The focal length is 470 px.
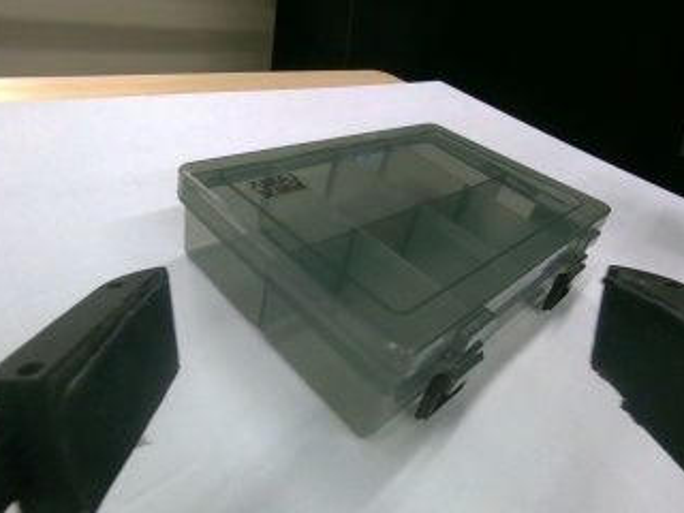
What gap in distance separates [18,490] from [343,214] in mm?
158

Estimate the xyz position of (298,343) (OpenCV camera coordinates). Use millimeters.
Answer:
(-17, 34, 180)

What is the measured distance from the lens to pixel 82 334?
0.070m

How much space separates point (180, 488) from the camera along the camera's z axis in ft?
0.460

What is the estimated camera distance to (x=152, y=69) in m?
1.492

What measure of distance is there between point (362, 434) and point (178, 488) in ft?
0.210

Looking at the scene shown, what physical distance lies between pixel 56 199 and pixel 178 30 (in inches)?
58.12

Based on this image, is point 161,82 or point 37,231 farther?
point 161,82

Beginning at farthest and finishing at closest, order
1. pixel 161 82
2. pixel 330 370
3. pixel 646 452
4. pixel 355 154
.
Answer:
1. pixel 161 82
2. pixel 355 154
3. pixel 646 452
4. pixel 330 370

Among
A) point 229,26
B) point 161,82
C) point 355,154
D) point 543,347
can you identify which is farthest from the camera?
point 229,26

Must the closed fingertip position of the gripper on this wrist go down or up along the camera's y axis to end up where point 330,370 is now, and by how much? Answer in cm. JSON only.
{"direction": "down", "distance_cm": 3.5}

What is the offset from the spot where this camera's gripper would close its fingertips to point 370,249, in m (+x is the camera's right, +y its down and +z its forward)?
(0.003, -0.010, 0.073)

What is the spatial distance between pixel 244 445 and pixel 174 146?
0.218m

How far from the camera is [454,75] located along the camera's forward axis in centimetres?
115.1

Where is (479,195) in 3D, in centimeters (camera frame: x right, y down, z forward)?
(7.8, -3.4, 26.3)

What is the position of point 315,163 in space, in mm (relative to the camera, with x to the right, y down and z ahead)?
(-15, -50, 251)

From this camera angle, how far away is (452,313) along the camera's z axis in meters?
0.159

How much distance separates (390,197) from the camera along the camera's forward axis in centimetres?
23.5

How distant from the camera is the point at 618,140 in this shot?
87.0cm

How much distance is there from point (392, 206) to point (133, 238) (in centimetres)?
12.8

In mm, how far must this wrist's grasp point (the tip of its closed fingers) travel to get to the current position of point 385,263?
67

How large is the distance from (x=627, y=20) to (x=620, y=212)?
631 millimetres

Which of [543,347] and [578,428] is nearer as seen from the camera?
[578,428]

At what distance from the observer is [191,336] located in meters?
0.187

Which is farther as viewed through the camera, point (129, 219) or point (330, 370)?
point (129, 219)

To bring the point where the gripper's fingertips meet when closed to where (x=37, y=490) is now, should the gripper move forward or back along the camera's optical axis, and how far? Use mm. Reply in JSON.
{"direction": "back", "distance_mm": 50}

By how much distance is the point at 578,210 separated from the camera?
25.6cm
